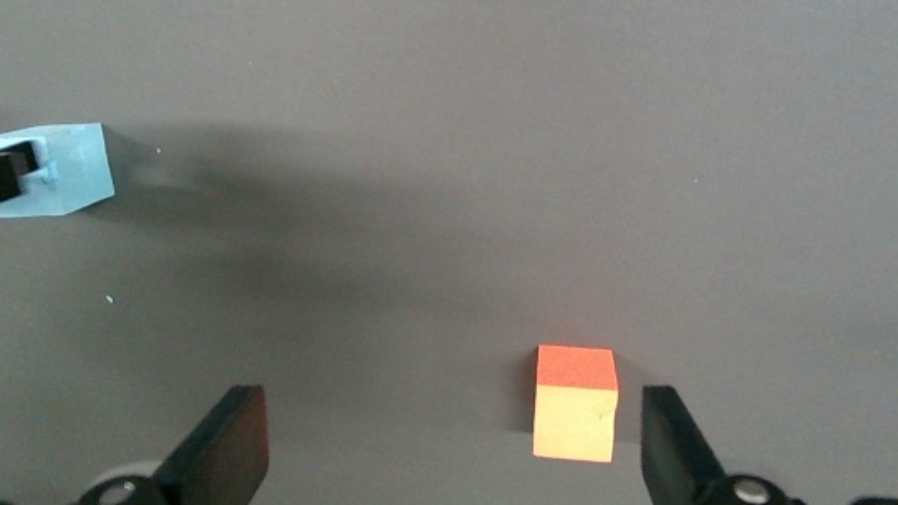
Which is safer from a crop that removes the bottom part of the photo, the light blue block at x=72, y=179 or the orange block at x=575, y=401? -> the light blue block
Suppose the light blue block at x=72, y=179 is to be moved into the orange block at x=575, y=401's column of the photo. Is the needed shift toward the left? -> no
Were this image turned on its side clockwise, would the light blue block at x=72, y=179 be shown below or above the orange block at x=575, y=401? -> above
